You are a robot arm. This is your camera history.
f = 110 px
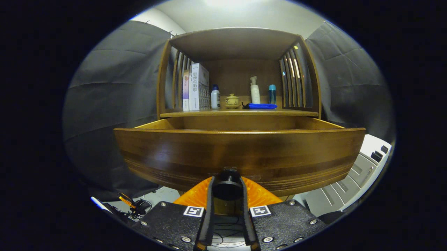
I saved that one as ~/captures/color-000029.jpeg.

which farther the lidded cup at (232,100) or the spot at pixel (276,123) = The lidded cup at (232,100)
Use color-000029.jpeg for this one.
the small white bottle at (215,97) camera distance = 52.3 cm
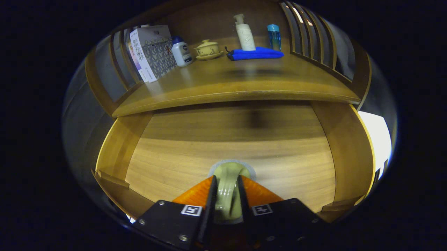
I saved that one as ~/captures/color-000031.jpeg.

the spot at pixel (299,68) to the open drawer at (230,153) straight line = 23.7 cm
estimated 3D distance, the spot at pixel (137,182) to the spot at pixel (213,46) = 44.7 cm
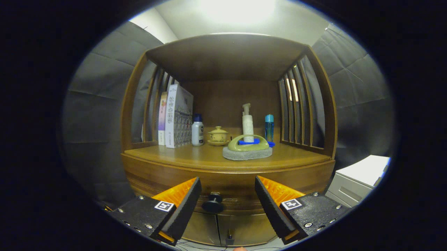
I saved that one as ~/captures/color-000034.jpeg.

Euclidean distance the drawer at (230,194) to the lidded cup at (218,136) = 27.1 cm
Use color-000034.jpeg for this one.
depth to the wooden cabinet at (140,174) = 19.9 cm
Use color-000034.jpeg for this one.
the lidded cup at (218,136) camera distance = 42.7 cm
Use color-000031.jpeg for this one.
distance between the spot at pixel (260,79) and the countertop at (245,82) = 2.4 cm
